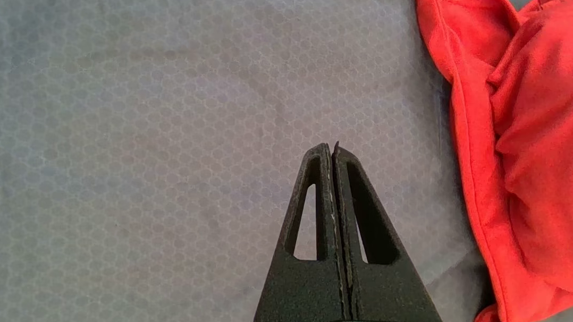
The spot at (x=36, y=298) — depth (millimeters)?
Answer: Approx. 195 mm
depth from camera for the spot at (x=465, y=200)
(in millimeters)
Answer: Approx. 249 mm
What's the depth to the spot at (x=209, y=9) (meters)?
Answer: Approx. 0.220 m
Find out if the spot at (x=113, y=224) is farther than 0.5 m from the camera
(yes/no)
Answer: No
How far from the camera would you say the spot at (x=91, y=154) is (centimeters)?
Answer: Approx. 20.1 cm
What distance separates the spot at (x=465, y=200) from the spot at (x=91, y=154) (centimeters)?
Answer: Approx. 25.0 cm
